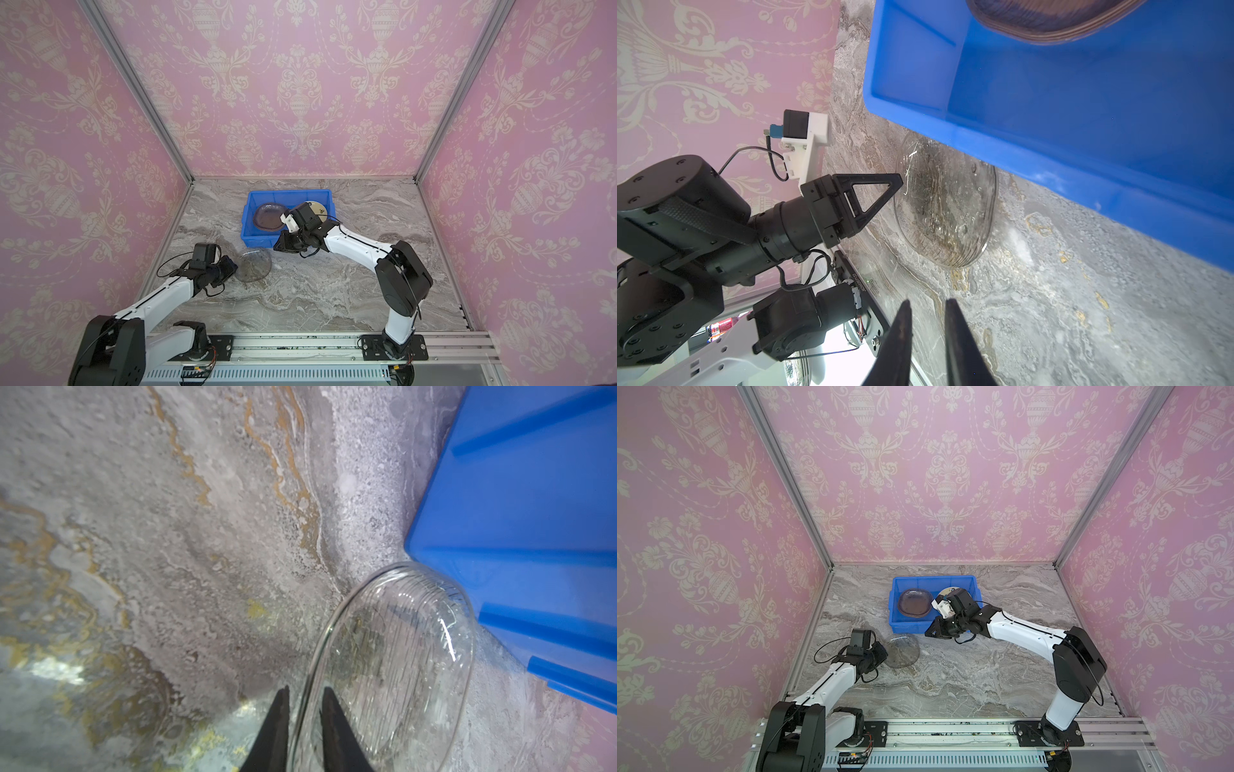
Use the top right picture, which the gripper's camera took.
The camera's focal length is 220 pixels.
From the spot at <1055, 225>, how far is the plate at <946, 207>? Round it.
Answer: 11 centimetres
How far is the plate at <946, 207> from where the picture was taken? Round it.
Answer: 25 centimetres
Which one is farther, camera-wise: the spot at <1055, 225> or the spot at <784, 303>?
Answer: the spot at <784, 303>
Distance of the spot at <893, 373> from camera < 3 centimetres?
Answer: no
